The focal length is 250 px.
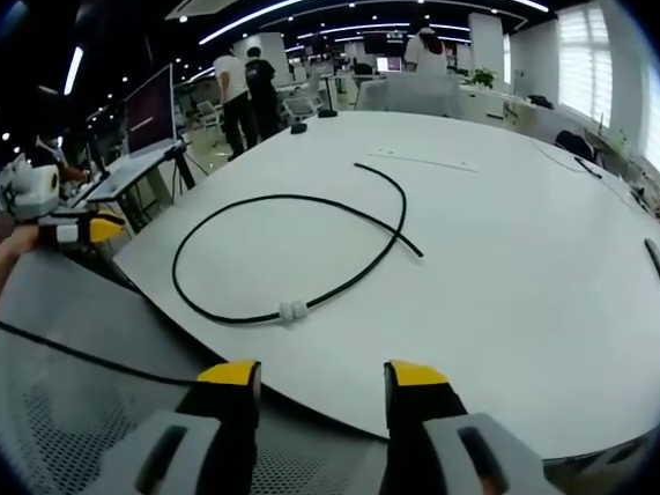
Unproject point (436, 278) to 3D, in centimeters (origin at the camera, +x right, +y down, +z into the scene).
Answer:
(13.6, 3.8, 28.9)

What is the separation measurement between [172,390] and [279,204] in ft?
1.239

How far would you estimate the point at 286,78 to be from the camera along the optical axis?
487.2 cm

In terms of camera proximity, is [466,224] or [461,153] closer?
[466,224]

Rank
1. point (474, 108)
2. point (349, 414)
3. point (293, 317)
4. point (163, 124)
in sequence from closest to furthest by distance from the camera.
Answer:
point (349, 414) → point (293, 317) → point (163, 124) → point (474, 108)

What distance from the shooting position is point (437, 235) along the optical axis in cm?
34.7

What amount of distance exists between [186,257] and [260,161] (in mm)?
411

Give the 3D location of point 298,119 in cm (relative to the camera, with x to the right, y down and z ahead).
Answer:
(-42.4, -177.8, 304.7)

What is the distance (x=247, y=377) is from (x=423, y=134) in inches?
33.19

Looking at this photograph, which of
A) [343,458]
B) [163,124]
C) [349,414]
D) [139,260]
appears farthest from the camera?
[163,124]

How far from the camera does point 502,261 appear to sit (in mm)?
289

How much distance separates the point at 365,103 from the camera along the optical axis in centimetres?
121.9

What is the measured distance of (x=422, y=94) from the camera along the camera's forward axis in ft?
3.760

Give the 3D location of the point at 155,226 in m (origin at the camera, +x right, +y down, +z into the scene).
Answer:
(-0.446, -0.060, 0.509)

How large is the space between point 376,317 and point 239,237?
0.274 meters

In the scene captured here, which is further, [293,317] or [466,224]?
[466,224]

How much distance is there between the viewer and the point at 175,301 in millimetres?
315

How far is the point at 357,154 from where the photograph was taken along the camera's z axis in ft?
2.034

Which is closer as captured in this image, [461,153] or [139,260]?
[139,260]

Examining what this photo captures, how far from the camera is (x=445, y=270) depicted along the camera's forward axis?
0.973 feet

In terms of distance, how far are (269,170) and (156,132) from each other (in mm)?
392

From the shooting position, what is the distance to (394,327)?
248mm

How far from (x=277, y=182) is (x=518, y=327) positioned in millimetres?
544
